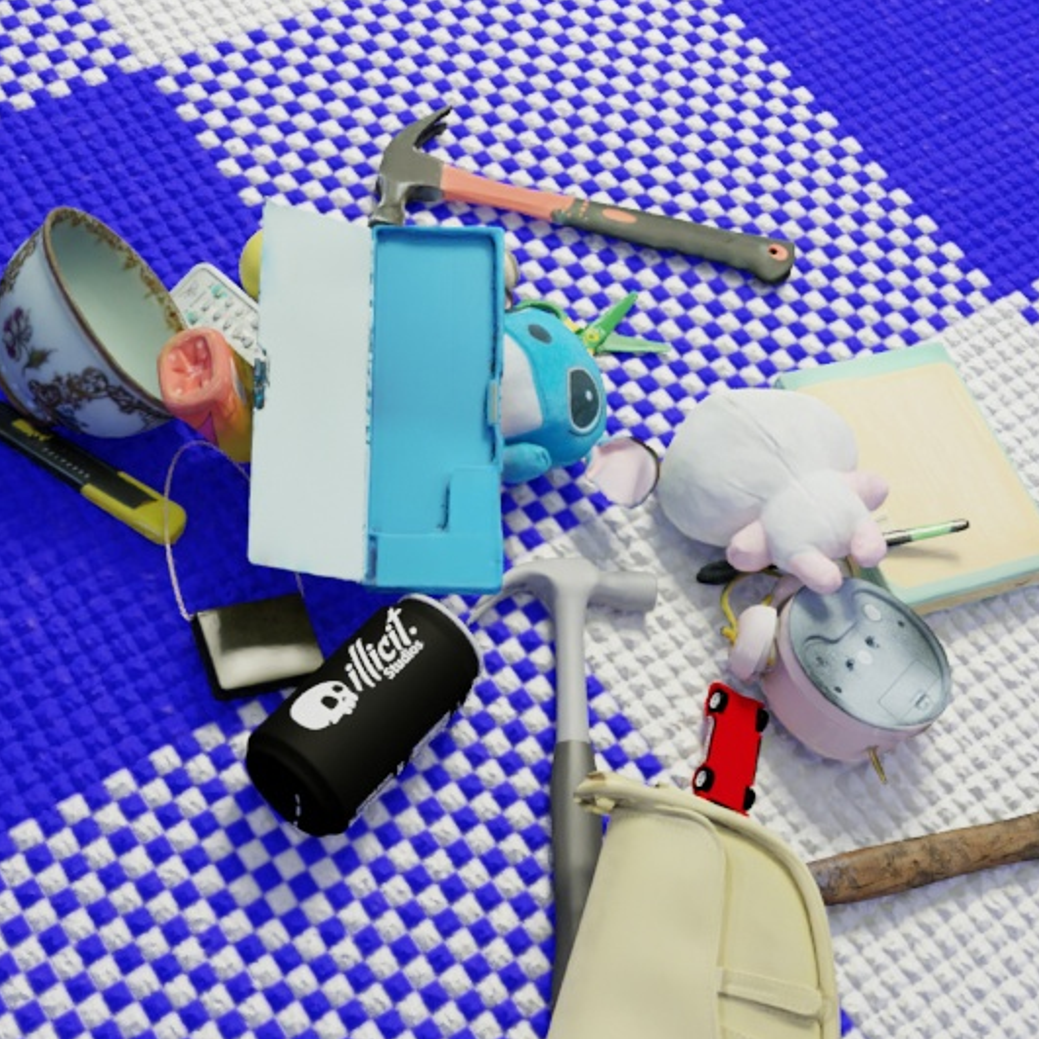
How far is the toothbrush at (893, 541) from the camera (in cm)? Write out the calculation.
Edges: (695, 575), (966, 530)
Physical span parallel to the image plane ≈ 18.7 cm
Span in pixels = √((966 − 695)² + (575 − 530)²) = 275 px
Focal length ≈ 1800 px
Distance from the camera = focal length × physical span / span in pixels = 1800 × 18.7 / 275 = 122.4 cm
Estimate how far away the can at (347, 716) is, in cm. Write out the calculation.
Edges: (459, 620), (271, 809)
Physical span parallel to the image plane ≈ 16.2 cm
Span in pixels = √((459 − 271)² + (809 − 620)²) = 267 px
Distance from the camera = focal length × physical span / span in pixels = 1800 × 16.2 / 267 = 109.2 cm
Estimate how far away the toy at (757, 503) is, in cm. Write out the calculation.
Edges: (655, 490), (888, 490)
Physical span parallel to the image plane ≈ 15.6 cm
Span in pixels = 888 − 655 = 233 px
Distance from the camera = focal length × physical span / span in pixels = 1800 × 15.6 / 233 = 120.5 cm
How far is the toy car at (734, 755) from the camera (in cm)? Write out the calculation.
Edges: (739, 691), (718, 805)
Physical span parallel to the image plane ≈ 7.4 cm
Span in pixels = √((739 − 718)² + (805 − 691)²) = 116 px
Distance from the camera = focal length × physical span / span in pixels = 1800 × 7.4 / 116 = 114.8 cm
